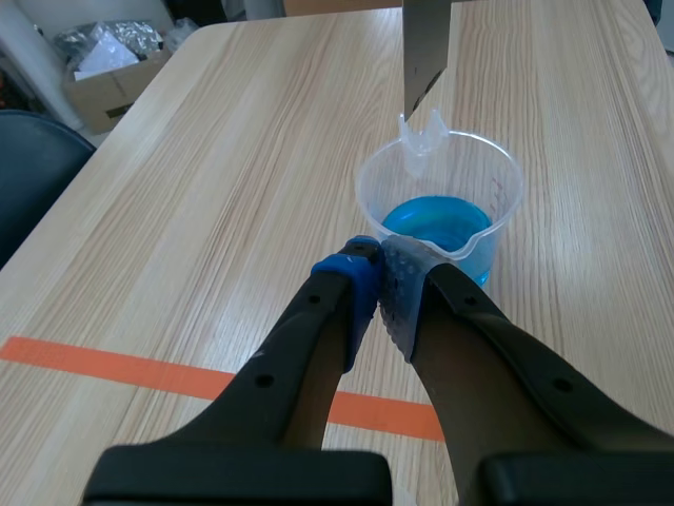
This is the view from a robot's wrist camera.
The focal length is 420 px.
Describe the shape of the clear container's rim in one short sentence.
The rim is round with a small pouring spout.
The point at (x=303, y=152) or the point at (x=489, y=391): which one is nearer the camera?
the point at (x=489, y=391)
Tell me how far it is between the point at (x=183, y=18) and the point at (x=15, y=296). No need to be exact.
213 centimetres
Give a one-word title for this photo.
Robotics
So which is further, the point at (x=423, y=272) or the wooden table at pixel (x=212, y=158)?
the wooden table at pixel (x=212, y=158)
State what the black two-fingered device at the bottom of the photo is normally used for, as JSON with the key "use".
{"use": "gripping and holding objects"}
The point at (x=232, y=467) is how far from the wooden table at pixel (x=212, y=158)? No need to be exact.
43 centimetres
